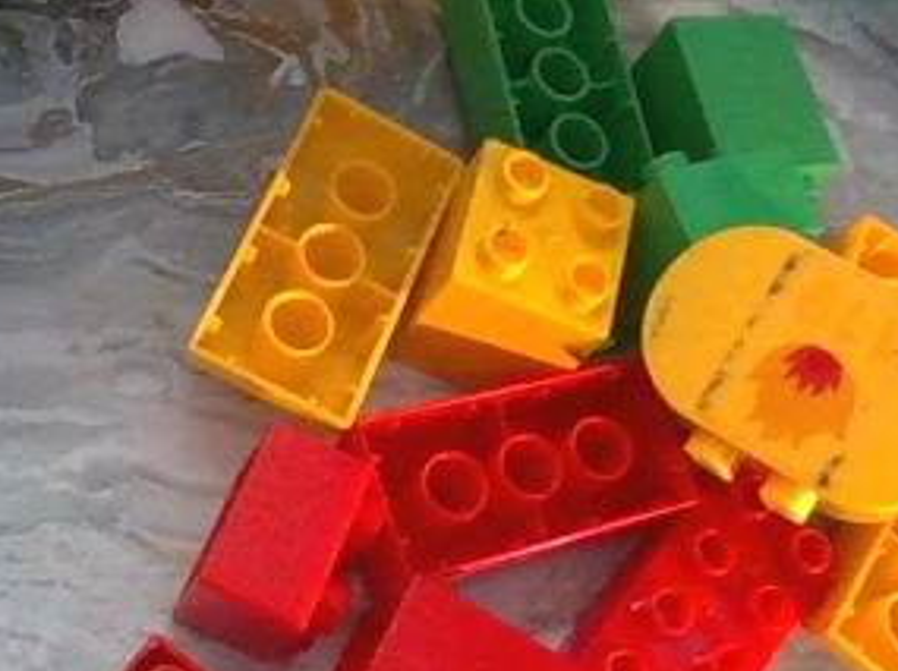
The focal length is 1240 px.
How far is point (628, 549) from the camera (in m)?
0.259
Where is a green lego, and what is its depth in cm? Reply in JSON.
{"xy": [757, 187], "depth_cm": 23.5}
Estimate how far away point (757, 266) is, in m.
0.222
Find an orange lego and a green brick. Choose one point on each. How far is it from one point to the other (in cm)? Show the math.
Orange lego: at (294, 329), depth ≈ 22.9 cm
Green brick: at (540, 67), depth ≈ 26.4 cm
Offset across the image ≈ 7.8 cm
Depth offset = 26.4 − 22.9 = 3.5 cm
Straight-line distance = √(offset across the image² + depth offset²) = √(7.8² + 3.5²) = 8.5 cm
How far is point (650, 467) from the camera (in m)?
0.243
